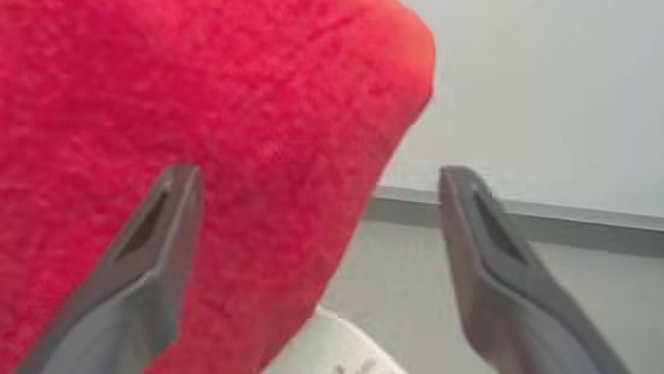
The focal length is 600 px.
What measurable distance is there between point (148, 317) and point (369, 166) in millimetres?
62

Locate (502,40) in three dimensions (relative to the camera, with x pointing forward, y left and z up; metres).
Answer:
(0.651, -0.187, 0.162)

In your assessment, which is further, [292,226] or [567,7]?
[567,7]

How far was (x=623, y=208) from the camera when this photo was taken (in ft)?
2.395

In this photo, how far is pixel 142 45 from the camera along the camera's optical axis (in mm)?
117

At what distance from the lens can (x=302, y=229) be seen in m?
0.132

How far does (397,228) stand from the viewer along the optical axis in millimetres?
882

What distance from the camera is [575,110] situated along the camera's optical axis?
673mm

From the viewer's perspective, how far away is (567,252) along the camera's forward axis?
2.632 feet

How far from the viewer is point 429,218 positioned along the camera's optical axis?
88.5 centimetres

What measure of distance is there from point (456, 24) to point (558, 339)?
62.6 cm

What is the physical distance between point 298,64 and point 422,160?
66.0cm

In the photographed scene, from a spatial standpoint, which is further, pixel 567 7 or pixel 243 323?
pixel 567 7

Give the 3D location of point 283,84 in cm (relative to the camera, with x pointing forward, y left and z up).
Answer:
(12.3, 1.0, 2.2)

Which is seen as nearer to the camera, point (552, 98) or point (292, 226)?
point (292, 226)

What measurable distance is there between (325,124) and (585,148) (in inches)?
25.35

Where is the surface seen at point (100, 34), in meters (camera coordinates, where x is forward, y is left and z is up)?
(0.114, 0.046, 0.031)

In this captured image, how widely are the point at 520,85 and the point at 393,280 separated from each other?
0.977ft

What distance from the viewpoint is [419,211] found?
0.906 m

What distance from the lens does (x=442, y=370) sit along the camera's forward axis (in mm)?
671

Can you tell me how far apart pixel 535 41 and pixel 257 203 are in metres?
0.585
